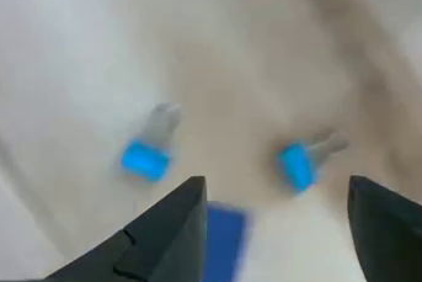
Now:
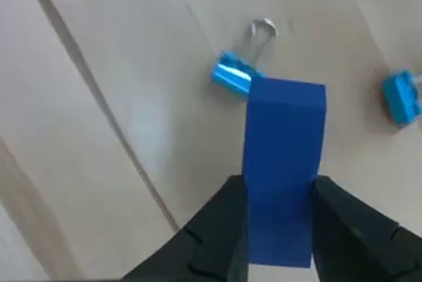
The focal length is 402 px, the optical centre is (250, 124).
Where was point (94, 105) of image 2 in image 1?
[16, 194]
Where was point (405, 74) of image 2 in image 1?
[297, 146]
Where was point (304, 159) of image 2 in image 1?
moved
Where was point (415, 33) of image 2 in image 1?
[306, 107]
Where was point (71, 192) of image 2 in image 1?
[2, 274]
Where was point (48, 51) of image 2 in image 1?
out of view
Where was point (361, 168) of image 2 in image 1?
[266, 230]
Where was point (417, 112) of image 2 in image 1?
[311, 179]
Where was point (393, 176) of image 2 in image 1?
[296, 235]
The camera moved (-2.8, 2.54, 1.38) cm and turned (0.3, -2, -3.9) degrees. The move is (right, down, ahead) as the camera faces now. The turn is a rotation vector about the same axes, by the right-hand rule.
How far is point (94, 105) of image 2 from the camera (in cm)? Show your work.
Match in image 1: (16, 194)
Lens distortion: small
With the camera's turn undone = (16, 194) rotated by (-0.3, 2, 3.9) degrees = (30, 179)
Disparity in y = 179 - 105 = 74 px
Pixels from centre = 179 - 124 = 55 px
Depth = (focal length × move down - pixels from centre × move ahead) / disparity = (402 × 2.54 - 55 × 1.38) / 74 = (1021.08 - 75.9) / 74 = 945.18 / 74 = 12.8 cm
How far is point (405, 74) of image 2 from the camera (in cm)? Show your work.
Match in image 1: (297, 146)
Lens distortion: small
With the camera's turn undone = (297, 146) rotated by (-0.3, 2, 3.9) degrees = (310, 152)
Disparity in x = 310 - 405 = -95 px
Pixels from centre = 310 - 250 = 60 px
Depth = (focal length × move right - pixels from centre × move ahead) / disparity = (402 × (-2.8) - 60 × 1.38) / (-95) = (-1125.6 - 82.8) / (-95) = -1208.4 / (-95) = 12.7 cm
